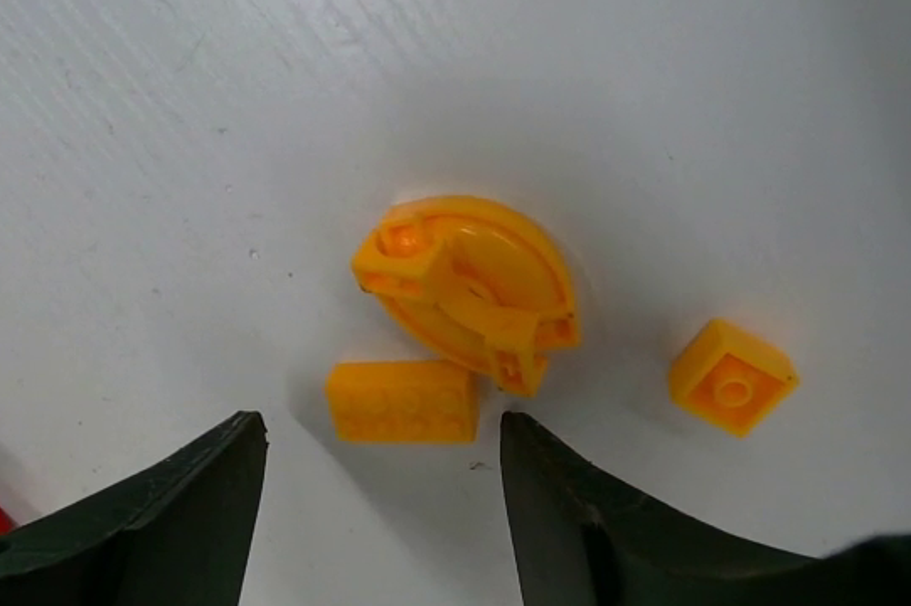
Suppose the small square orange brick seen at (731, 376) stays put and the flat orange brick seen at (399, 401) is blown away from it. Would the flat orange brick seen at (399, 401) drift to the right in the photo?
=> No.
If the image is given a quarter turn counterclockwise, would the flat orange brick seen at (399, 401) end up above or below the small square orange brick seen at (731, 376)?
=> Below.
